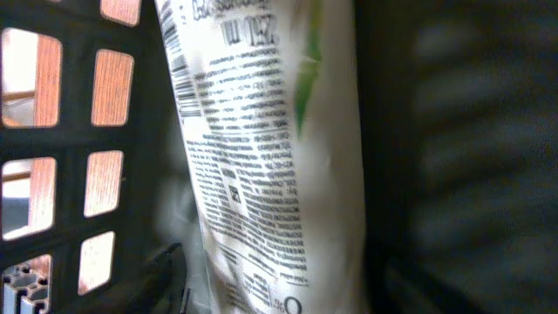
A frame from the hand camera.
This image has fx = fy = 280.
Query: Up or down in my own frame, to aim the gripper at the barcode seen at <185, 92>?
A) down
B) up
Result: B)
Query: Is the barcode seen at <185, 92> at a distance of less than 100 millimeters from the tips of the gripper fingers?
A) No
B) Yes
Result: B)
